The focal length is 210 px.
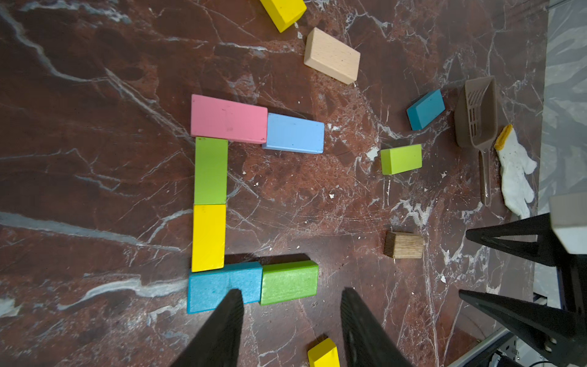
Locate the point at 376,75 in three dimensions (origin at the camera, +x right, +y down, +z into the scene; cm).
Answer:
(10.4, -12.5, 25.5)

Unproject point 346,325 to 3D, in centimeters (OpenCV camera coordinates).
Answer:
(2.3, 5.7, 8.7)

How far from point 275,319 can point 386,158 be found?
214 mm

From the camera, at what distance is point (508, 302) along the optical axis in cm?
18.6

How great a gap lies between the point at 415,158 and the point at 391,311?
0.656 feet

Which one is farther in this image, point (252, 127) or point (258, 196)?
point (258, 196)

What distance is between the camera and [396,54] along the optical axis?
27.0cm

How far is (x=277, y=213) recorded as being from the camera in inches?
8.11

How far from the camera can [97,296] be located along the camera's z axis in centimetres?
14.7

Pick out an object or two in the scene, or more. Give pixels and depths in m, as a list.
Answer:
- white glove (515, 171): 0.418 m
- brown slotted scoop (476, 114): 0.361 m

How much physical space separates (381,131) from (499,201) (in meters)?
0.356

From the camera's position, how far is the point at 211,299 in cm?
16.7

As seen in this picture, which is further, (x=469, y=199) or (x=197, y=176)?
(x=469, y=199)

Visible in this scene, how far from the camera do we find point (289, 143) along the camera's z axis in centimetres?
19.2

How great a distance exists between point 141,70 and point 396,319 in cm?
39.3

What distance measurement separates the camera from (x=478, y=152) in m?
0.371

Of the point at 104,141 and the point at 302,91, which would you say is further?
the point at 302,91

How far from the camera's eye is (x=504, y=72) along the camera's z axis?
403mm
